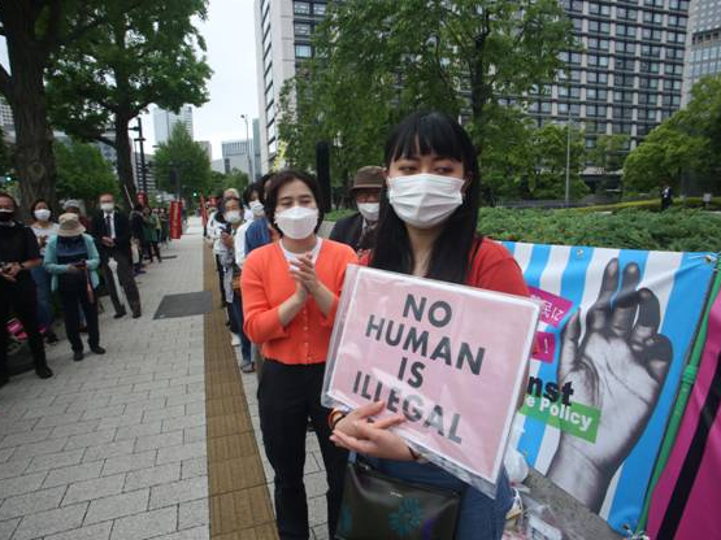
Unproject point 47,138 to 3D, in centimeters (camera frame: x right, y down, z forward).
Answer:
(-592, -249, 765)

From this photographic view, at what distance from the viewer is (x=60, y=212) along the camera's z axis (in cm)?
869

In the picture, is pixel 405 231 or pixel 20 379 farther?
pixel 20 379

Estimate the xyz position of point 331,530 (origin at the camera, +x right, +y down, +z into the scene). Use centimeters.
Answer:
(-16, 143, 227)

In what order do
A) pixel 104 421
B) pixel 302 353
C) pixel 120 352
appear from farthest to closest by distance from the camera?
1. pixel 120 352
2. pixel 104 421
3. pixel 302 353

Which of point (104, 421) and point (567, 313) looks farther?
point (104, 421)

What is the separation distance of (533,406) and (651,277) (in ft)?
3.82

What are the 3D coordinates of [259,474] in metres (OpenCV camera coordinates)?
(-0.74, 1.48, 2.99)

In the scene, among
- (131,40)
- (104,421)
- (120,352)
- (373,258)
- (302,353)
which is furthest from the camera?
(131,40)

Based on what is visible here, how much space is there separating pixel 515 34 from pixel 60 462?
12069 millimetres

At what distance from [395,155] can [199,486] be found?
2714 millimetres

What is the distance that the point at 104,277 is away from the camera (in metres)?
8.58

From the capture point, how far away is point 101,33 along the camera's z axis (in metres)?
11.3

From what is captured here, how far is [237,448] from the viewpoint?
3337 mm

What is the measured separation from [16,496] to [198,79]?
20.5 m

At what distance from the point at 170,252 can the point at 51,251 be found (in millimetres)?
14757

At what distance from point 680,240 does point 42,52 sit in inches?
393

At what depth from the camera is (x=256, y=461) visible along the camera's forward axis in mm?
3148

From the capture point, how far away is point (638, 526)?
2280 millimetres

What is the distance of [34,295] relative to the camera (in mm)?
4710

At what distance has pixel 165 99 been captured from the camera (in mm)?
18664

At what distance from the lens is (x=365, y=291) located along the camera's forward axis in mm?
1357

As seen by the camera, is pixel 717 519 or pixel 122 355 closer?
pixel 717 519
